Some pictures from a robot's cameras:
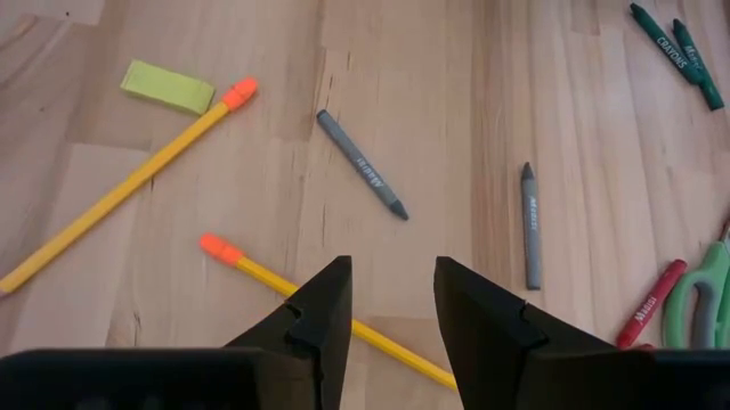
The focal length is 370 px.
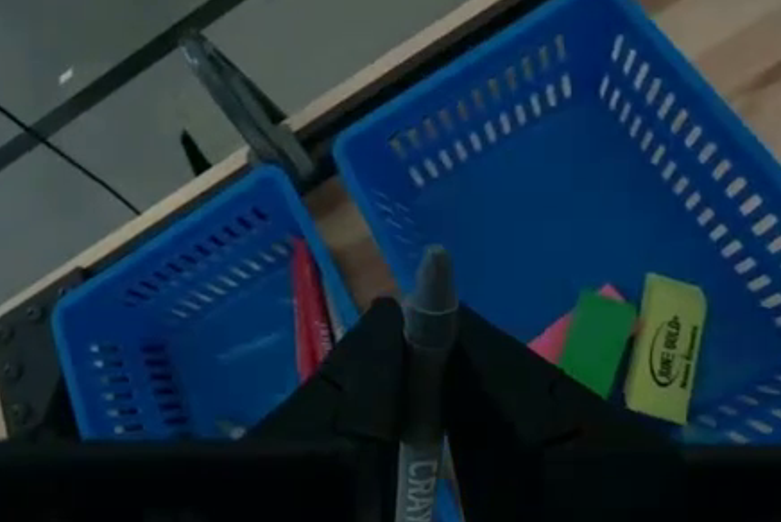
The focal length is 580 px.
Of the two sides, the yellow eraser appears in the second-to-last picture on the left.
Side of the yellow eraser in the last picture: right.
